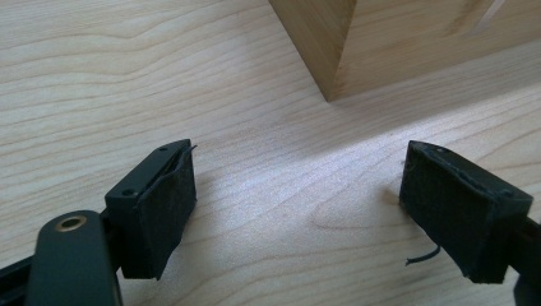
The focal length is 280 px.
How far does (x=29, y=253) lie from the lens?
0.094 meters

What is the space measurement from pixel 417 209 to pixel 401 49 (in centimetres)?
6.0

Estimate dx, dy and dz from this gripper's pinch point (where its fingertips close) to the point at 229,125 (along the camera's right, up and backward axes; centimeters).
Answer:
(-2.7, 1.4, -0.5)

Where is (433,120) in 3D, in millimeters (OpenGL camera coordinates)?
(69, 14, -117)

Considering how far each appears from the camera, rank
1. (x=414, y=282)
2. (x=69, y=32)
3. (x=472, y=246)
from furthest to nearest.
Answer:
(x=69, y=32) > (x=414, y=282) > (x=472, y=246)

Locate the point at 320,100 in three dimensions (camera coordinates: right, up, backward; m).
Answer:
(0.022, 0.023, -0.122)

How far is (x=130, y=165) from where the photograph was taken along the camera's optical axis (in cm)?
10.8

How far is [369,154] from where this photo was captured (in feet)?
0.361

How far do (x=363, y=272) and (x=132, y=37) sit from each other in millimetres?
149

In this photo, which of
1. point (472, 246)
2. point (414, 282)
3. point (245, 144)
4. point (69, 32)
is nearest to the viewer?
point (472, 246)

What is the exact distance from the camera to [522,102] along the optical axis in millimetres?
120

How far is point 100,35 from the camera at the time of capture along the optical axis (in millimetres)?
141

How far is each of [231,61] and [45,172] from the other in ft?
0.295

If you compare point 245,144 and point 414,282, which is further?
point 245,144

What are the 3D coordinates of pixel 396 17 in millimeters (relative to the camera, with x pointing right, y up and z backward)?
(40, 43, -88)

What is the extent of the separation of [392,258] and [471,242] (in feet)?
0.107

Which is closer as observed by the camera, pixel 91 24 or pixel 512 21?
pixel 512 21

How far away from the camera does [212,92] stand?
12.4cm

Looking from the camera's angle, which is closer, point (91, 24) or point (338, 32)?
point (338, 32)

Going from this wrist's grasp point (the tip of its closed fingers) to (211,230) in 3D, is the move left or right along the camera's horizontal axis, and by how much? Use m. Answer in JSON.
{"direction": "left", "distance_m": 0.031}

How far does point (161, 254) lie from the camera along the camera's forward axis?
6.8 cm

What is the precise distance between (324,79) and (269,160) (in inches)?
1.63

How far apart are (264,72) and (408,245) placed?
0.093 meters

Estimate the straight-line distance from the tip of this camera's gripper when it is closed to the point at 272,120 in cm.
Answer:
1.9

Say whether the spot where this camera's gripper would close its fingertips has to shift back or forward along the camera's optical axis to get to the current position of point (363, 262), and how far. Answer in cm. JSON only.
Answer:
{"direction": "back", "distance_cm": 1.9}

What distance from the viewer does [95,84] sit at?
127 mm

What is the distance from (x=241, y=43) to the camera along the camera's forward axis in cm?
13.8
